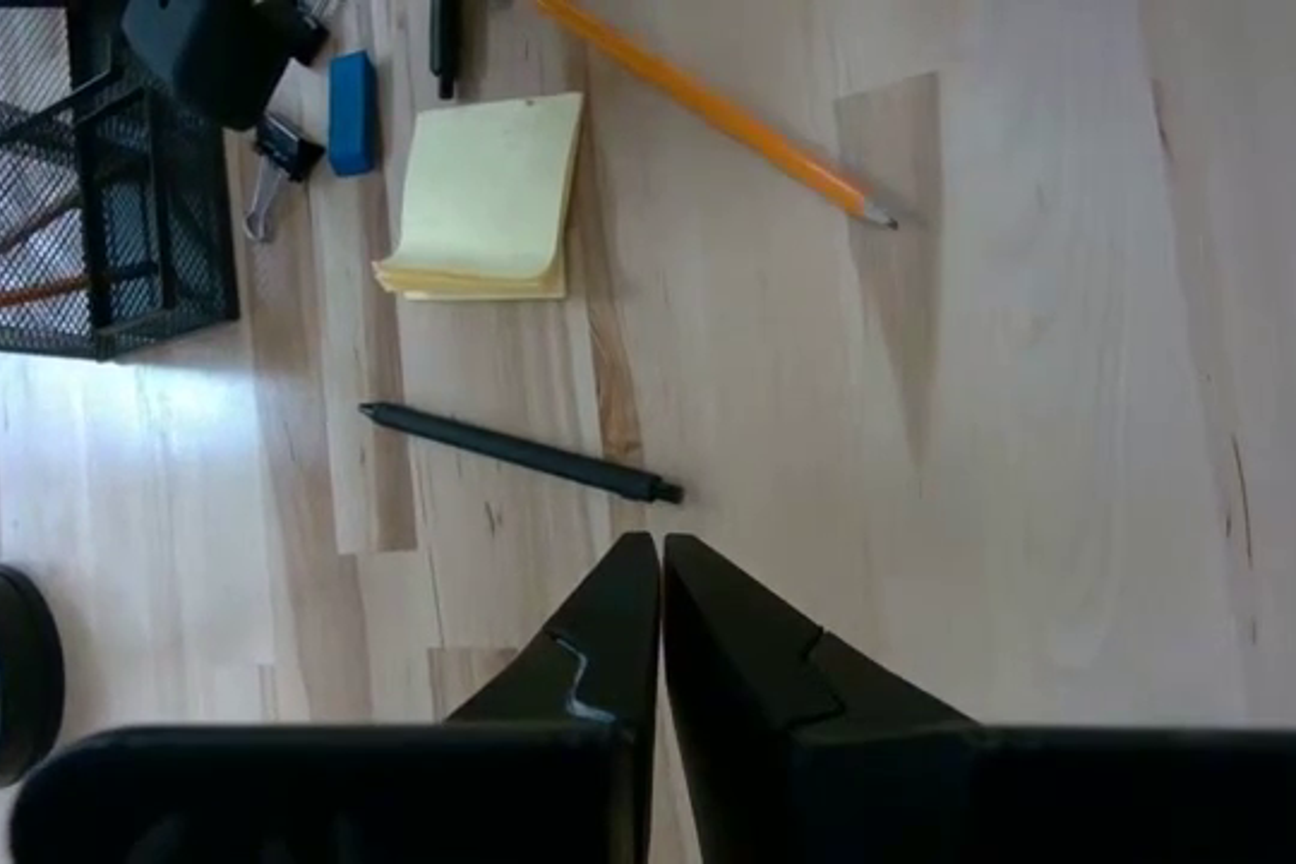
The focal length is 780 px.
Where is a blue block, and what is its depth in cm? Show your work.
Location: (351, 75)
Edge pixels: (354, 54), (354, 174)
Apparent span = 174 − 54 = 120 px
Physical span ≈ 5.1 cm
Distance = focal length × physical span ÷ apparent span = 780 × 5.1 ÷ 120 = 33.1 cm
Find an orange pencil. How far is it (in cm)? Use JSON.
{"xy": [651, 68], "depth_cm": 27.1}
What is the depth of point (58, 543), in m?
0.431
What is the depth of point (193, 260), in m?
0.361
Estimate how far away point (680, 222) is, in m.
0.267
